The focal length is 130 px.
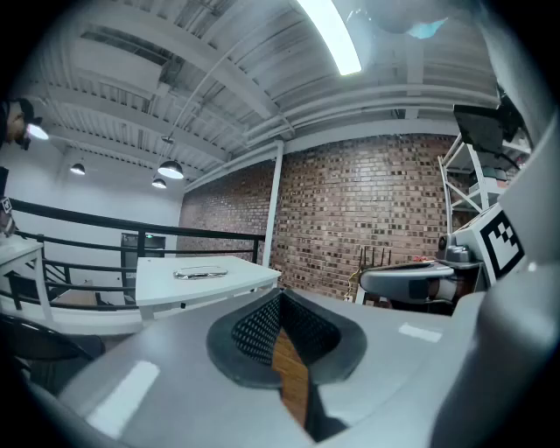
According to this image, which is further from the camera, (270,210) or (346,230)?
(270,210)

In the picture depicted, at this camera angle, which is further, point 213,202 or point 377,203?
point 213,202

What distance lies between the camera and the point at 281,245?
74.66 inches

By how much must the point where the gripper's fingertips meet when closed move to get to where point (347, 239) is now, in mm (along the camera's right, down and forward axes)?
(771, 134, 1278)

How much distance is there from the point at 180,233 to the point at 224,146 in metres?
2.712

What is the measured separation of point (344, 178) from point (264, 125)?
1397 mm

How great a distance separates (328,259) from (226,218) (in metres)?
2.294

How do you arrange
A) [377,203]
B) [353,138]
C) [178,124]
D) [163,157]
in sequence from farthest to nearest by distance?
1. [163,157]
2. [178,124]
3. [353,138]
4. [377,203]

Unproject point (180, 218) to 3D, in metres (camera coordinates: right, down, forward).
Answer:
(-4.413, -0.202, 5.112)

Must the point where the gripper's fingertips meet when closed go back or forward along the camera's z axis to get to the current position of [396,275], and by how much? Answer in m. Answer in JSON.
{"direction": "back", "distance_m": 0.021}

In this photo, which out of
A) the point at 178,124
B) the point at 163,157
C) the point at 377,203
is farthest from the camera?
the point at 163,157

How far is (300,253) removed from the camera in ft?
5.576

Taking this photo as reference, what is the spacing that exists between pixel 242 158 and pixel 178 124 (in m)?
1.661

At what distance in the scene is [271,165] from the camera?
7.378 ft

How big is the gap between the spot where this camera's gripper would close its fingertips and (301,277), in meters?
1.697

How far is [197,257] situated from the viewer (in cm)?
95.2

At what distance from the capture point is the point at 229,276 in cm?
70.8

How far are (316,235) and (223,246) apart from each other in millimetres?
2068

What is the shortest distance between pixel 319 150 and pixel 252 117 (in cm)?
134.2

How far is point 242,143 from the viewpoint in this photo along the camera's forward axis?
2.214 m

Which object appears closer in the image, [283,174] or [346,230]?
[346,230]

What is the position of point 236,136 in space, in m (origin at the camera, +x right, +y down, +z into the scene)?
(-0.852, -1.732, 2.310)

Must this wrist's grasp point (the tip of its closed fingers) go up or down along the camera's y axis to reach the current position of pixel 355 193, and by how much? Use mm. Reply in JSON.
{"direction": "up", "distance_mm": 393}

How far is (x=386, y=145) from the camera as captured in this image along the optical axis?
3.935ft

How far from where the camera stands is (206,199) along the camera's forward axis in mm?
3652

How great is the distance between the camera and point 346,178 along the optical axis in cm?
147.6

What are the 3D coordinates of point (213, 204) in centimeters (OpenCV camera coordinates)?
(-174.0, -49.5, 329.4)
